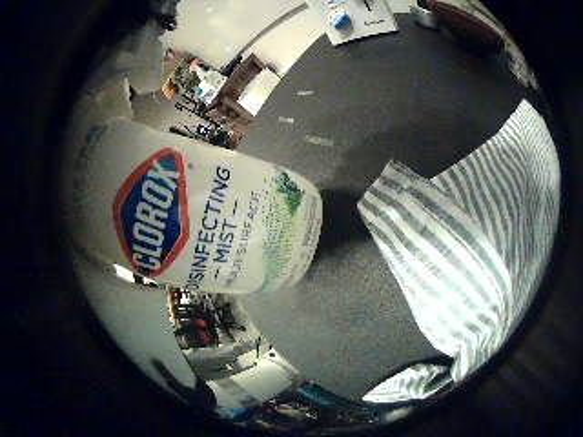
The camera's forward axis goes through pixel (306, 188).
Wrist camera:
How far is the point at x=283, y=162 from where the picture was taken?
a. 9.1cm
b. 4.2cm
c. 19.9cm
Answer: c. 19.9cm
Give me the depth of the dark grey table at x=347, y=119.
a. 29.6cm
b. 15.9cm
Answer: b. 15.9cm
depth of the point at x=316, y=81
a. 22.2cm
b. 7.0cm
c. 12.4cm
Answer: a. 22.2cm
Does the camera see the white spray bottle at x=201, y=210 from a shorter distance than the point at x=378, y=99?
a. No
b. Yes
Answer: b. Yes
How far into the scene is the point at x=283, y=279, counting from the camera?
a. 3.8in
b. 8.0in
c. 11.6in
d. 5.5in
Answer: a. 3.8in
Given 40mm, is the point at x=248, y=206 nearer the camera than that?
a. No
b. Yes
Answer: a. No
